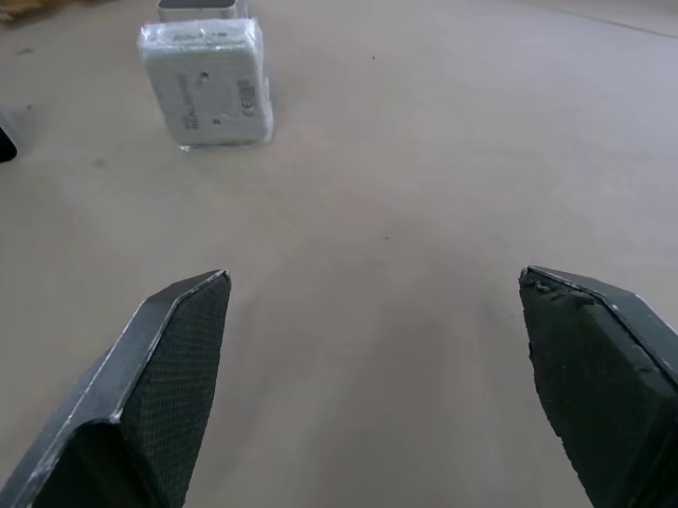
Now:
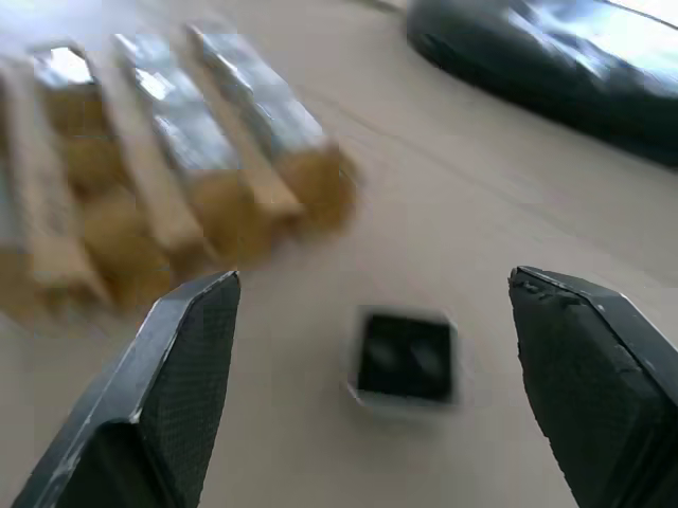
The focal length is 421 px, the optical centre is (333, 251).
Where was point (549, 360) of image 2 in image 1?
on the gripper
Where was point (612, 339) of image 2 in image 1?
on the gripper
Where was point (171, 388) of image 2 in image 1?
on the gripper
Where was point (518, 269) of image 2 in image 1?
on the gripper
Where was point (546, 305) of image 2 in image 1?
on the gripper
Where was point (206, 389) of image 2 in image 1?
on the gripper
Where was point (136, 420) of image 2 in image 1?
on the gripper
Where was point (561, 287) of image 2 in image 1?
on the gripper
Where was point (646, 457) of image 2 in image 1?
on the gripper
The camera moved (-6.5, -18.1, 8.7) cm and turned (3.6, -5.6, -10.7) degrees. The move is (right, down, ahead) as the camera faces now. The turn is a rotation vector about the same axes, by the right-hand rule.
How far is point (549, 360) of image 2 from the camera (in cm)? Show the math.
Match in image 1: it moves with the camera, so can't triangulate
Depth by eye ≈ 8.1 cm
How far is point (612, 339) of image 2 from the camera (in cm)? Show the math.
Match in image 1: it moves with the camera, so can't triangulate
Depth by eye ≈ 6.5 cm
